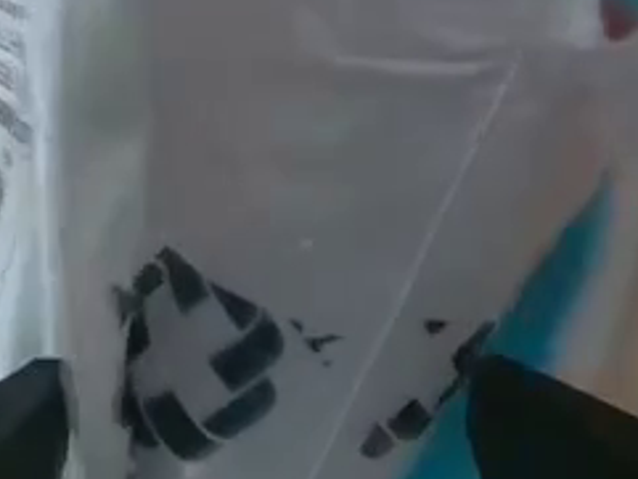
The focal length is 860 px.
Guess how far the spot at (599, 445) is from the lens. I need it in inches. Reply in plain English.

Close to 3.3 inches.

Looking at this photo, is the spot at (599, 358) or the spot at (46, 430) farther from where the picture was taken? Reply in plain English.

The farther one is the spot at (599, 358).

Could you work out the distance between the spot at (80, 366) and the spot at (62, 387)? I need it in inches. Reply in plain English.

I'd say 0.3 inches.

